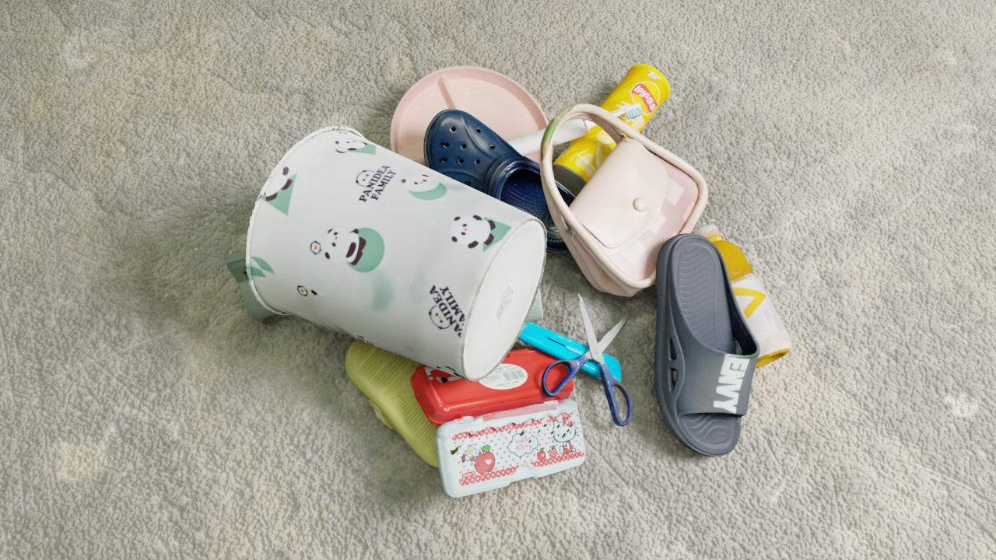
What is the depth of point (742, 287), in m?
0.876
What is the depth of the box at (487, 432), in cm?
82.1
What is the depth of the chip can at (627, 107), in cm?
100.7
